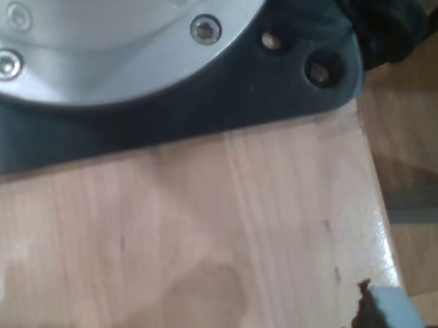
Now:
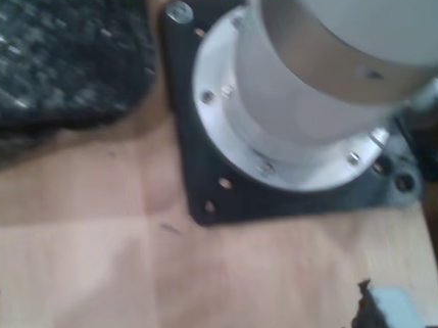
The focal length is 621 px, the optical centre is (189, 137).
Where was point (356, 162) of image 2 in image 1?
[214, 35]
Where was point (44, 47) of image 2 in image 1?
out of view
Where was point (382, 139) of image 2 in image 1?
out of view
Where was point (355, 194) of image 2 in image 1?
[219, 101]
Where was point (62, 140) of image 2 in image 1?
out of view
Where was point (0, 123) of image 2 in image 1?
out of view
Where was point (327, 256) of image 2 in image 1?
[163, 235]
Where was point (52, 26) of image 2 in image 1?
out of view
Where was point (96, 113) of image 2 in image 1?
out of view
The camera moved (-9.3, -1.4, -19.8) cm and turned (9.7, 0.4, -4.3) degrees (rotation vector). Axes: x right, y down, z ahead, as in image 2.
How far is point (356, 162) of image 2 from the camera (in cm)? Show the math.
In image 1: (214, 35)
Lens distortion: small
Corrected for the turn = (214, 35) rotated by (-9.7, -0.4, 4.3) degrees = (213, 143)
Parallax in x = 213 - 356 = -143 px
Pixels from centre = 213 - 189 = 24 px
Depth = (focal length · move right - pixels from centre · move ahead) / parallax = (621 · (-9.3) - 24 · (-19.8)) / (-143) = (-5775.3 - (-475.2)) / (-143) = -5300.1 / (-143) = 37.1 cm
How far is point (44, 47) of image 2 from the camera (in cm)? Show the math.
In image 1: out of view, so can't triangulate
Depth by eye ≈ 27.9 cm
